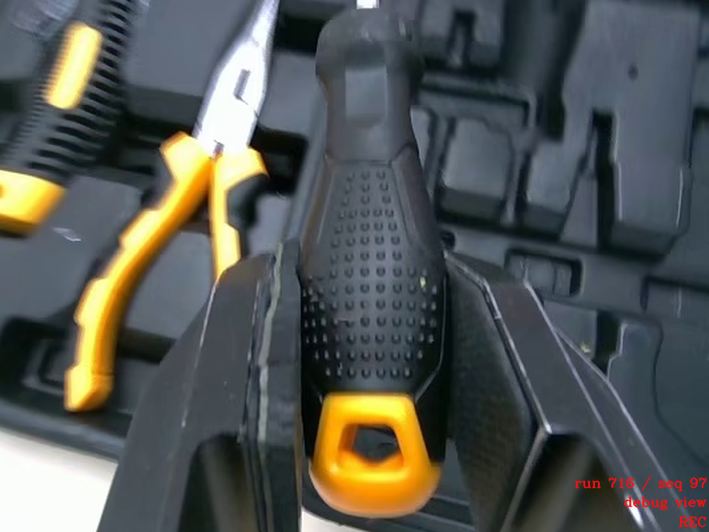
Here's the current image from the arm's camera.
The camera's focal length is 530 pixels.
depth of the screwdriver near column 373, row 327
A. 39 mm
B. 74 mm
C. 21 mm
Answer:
B. 74 mm
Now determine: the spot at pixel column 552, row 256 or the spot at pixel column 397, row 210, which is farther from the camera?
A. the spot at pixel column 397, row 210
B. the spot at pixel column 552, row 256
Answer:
B. the spot at pixel column 552, row 256
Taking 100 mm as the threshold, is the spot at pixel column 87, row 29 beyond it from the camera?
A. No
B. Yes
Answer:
B. Yes
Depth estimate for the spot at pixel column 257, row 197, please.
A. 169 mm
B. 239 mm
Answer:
A. 169 mm
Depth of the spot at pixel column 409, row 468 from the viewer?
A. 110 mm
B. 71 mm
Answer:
B. 71 mm
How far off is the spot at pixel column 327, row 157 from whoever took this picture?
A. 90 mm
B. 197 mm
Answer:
A. 90 mm
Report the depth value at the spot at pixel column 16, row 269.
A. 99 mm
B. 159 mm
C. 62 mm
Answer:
B. 159 mm
